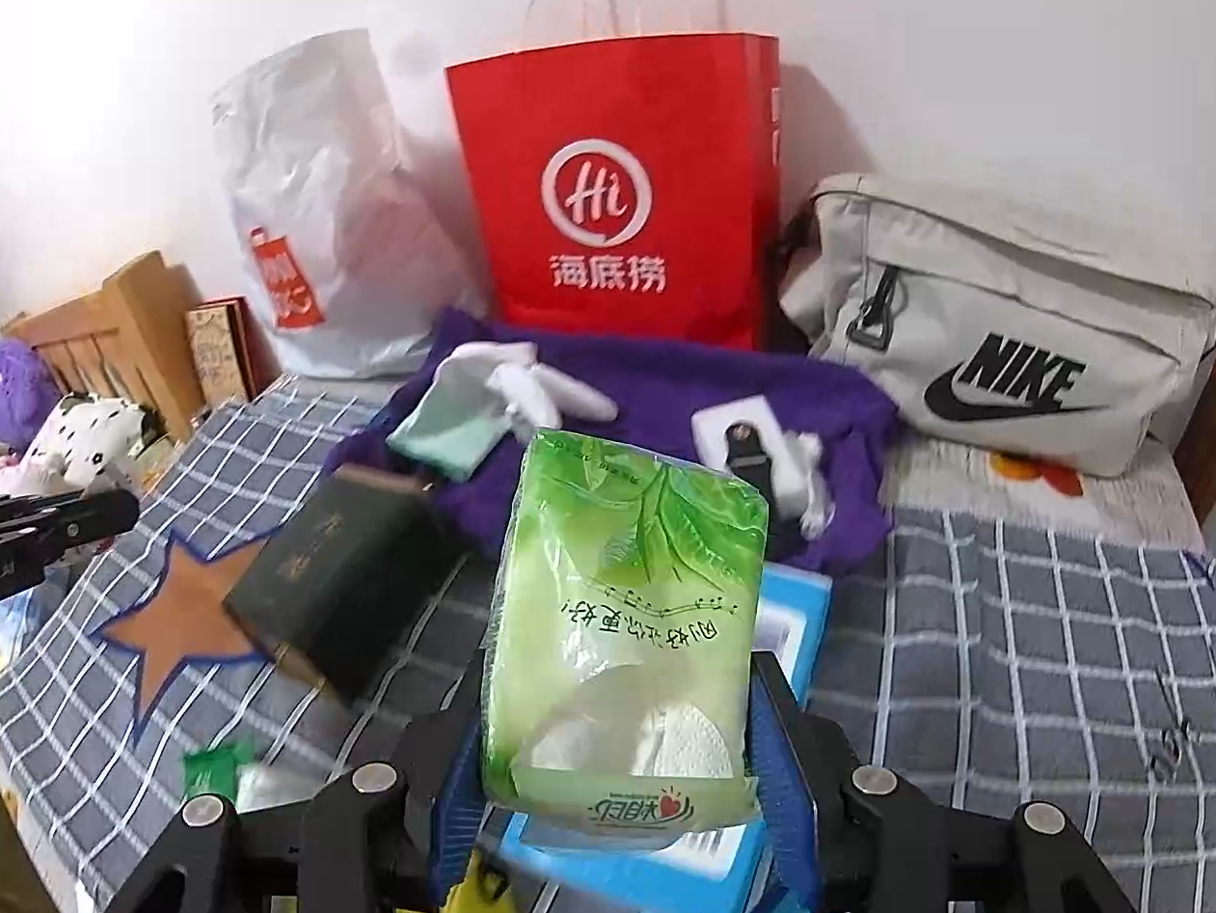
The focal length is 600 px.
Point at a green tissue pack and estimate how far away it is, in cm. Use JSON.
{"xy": [631, 569], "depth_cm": 10.8}
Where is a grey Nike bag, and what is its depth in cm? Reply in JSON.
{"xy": [1022, 329], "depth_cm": 32.3}
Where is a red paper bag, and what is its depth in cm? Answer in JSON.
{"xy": [620, 164], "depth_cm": 36.7}
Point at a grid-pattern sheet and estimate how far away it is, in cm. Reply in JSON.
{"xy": [1022, 651], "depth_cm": 27.4}
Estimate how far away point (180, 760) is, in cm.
26.1
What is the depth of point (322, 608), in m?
0.266
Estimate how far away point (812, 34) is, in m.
0.342
